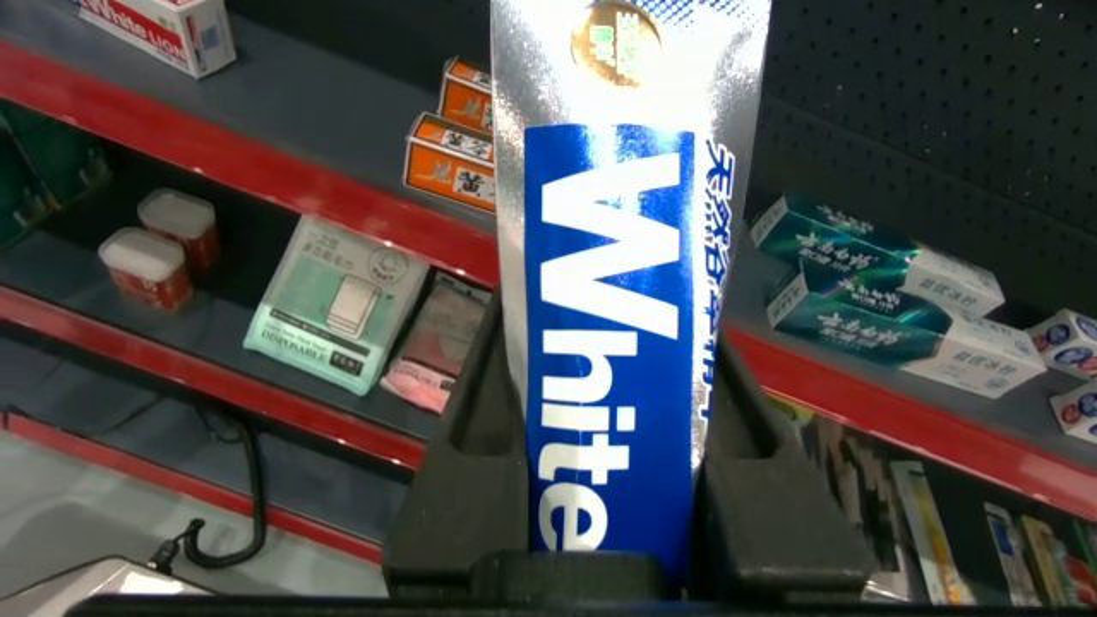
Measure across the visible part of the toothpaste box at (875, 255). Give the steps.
True size: about 22.1 cm
Endpoints: (760, 217), (1002, 298)
Size in pixels = sqrt((1002 - 760)^2 + (298 - 217)^2) = 255 px
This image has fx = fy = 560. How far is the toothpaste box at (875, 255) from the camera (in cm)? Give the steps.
Distance = focal length * true size / size in pixels = 560 * 22.1 / 255 = 48.5 cm
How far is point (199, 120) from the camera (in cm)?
40.3
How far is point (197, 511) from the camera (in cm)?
104.1
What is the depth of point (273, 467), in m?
1.049
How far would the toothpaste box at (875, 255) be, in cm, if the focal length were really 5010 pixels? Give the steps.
Distance = focal length * true size / size in pixels = 5010 * 22.1 / 255 = 434.2 cm
